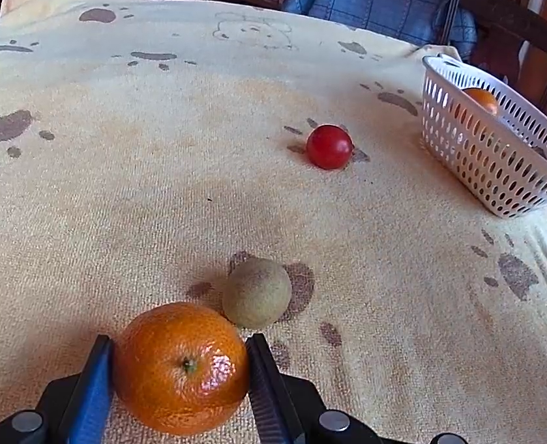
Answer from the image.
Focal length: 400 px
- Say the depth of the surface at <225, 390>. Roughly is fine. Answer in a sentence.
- The distance from the camera to the surface at <225, 390> is 10 cm.
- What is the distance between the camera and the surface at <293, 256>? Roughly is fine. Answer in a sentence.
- The surface at <293, 256> is at a depth of 20 cm.
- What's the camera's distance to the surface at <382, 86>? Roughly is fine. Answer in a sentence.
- The estimated depth of the surface at <382, 86> from the camera is 42 cm.
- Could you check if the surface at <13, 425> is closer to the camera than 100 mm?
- yes
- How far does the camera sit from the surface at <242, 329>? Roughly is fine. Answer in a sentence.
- Looking through the camera, the surface at <242, 329> is about 16 cm away.
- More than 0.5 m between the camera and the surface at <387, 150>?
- no
